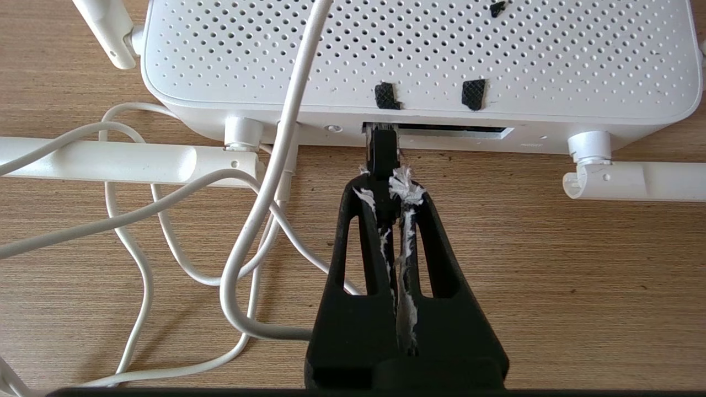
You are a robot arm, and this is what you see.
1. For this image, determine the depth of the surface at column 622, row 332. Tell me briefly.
That's 6.0 inches.
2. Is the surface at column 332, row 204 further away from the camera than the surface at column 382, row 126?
yep
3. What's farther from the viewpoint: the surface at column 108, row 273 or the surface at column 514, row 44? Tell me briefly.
The surface at column 108, row 273 lies farther out.
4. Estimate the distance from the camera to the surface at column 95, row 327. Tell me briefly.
6.0 inches, roughly.
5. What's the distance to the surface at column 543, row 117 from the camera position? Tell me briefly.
Close to 4.9 inches.
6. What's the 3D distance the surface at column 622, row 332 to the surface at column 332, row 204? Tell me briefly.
Straight line: 5.4 inches.
